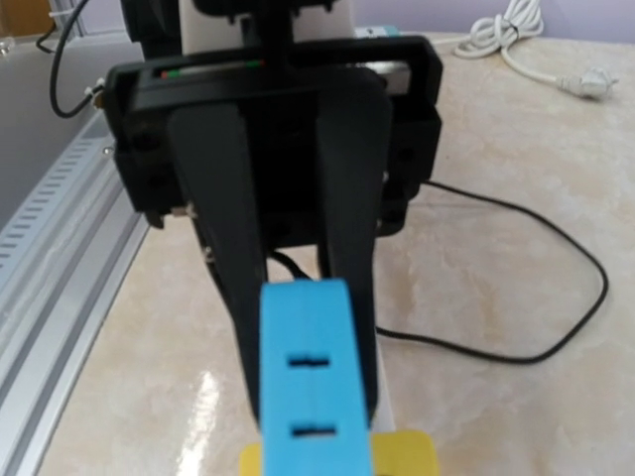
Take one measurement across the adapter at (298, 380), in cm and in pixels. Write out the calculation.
Real size: about 1.7 cm
Edges: (260, 383), (361, 377)
Size in the image = sqrt((361 - 260)^2 + (383 - 377)^2) = 101 px
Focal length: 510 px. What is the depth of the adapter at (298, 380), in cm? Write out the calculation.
Depth = focal length * real size / size in the image = 510 * 1.7 / 101 = 8.6 cm
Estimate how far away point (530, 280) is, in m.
0.304
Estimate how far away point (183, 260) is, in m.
0.338
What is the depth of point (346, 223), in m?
0.114
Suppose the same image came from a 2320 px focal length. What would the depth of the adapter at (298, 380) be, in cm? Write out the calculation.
Depth = focal length * real size / size in the image = 2320 * 1.7 / 101 = 39.0 cm
